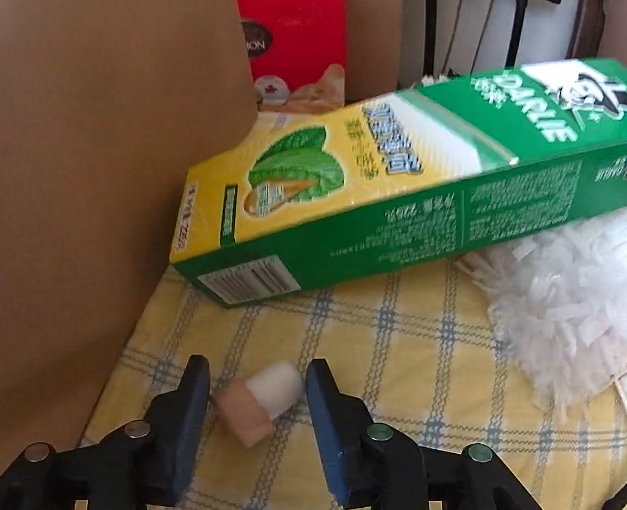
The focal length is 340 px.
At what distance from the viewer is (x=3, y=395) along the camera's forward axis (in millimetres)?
66

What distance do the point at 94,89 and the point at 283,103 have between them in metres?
0.466

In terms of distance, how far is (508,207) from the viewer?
0.347ft

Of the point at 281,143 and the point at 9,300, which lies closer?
the point at 9,300

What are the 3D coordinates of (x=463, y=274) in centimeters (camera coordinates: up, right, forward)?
(-0.8, 7.6, 16.1)

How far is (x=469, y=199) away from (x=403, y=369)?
7.3 centimetres

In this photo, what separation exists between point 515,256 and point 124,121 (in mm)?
157

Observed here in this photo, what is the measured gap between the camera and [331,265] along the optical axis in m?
0.127

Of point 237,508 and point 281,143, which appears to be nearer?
point 237,508

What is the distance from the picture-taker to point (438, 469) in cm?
6.9

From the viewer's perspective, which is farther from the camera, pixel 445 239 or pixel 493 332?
pixel 493 332

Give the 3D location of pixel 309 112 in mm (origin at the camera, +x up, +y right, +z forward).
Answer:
(229, 0, 522)

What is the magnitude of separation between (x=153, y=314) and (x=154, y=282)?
16mm

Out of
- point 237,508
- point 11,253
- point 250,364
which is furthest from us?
point 250,364

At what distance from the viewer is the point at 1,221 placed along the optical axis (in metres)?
0.063

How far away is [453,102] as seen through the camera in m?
0.115

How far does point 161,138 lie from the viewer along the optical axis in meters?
0.131

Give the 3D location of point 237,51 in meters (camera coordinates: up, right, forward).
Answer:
(0.124, -0.041, 0.178)

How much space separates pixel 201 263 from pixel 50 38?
9.5cm

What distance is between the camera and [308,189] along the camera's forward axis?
11.5 centimetres

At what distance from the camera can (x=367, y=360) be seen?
136mm

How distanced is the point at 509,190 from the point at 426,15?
2.292 feet

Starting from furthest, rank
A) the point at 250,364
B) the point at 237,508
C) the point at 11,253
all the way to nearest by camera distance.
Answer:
the point at 250,364, the point at 237,508, the point at 11,253
